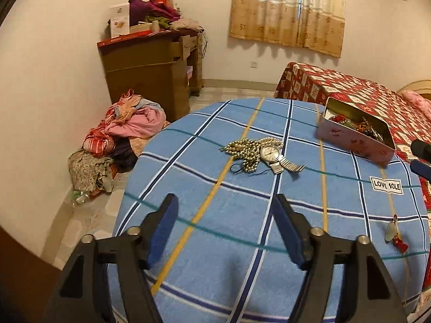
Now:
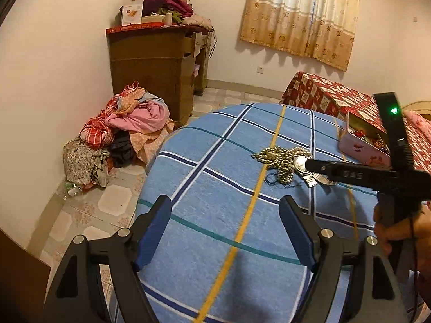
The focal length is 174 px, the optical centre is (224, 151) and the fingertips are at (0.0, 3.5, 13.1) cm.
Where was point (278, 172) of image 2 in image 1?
[243, 162]
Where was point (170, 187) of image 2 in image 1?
[144, 181]
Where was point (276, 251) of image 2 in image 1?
[230, 232]
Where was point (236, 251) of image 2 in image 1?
[190, 231]
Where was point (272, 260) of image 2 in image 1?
[223, 240]
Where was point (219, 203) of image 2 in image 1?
[182, 191]
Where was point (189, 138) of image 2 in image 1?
[165, 138]
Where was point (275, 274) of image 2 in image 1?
[225, 253]
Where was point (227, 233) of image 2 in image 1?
[186, 215]
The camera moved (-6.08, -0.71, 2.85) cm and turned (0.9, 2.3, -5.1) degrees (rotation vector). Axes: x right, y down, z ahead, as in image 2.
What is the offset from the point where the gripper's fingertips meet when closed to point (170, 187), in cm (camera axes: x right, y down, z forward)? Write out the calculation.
Match in image 1: (144, 181)
Lens distortion: too large to triangulate
Estimated depth: about 19.0 cm
Right of the camera: about -6.2 cm
Down from the camera: about 4.1 cm
From the fingertips = (right, down, depth) - fingertips = (-6.2, 4.1, 19.0) - (0.0, 3.5, 13.1) = (-6.2, 0.6, 5.9) cm
Between the fingers? no
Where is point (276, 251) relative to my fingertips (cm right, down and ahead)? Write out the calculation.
Match in image 1: (230, 232)
Lens distortion: too large to triangulate
Estimated depth: about 14.7 cm
Right of the camera: about 5.2 cm
Down from the camera: about 9.9 cm
From the fingertips = (right, down, depth) - fingertips = (5.2, 9.9, 14.7) - (0.0, 3.5, 13.1) = (5.2, 6.4, 1.6) cm
Between the fingers? no
